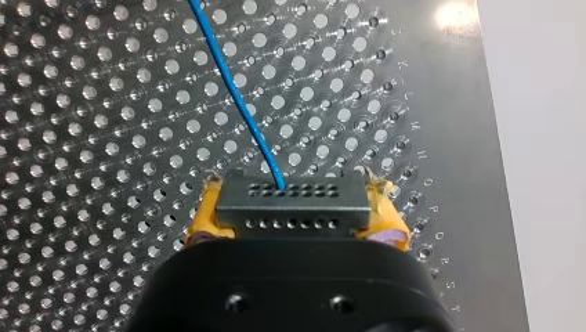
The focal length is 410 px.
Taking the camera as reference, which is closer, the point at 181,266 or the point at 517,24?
the point at 181,266

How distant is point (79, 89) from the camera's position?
0.930ft

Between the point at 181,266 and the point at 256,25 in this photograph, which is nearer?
the point at 181,266

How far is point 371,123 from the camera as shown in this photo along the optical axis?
0.991 ft

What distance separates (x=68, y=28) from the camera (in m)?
0.27

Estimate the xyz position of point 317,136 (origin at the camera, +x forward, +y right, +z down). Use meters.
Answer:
(0.305, 0.016, -0.030)

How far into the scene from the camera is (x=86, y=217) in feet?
1.01

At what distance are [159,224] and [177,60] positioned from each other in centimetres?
11.8

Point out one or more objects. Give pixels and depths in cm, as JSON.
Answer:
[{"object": "connector", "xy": [290, 204], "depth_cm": 11.2}, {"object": "perforated table", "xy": [83, 139], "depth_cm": 29.2}]

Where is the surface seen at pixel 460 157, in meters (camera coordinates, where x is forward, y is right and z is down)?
(0.305, 0.121, -0.015)

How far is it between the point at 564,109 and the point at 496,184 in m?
0.07

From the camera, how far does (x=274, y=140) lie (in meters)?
0.30

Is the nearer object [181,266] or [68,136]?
[181,266]

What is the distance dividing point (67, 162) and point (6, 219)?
0.07 m

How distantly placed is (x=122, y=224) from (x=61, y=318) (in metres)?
0.10

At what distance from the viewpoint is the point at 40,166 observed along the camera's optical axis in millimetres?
299

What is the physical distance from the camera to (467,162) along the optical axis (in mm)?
305

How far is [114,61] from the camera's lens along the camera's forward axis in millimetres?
279
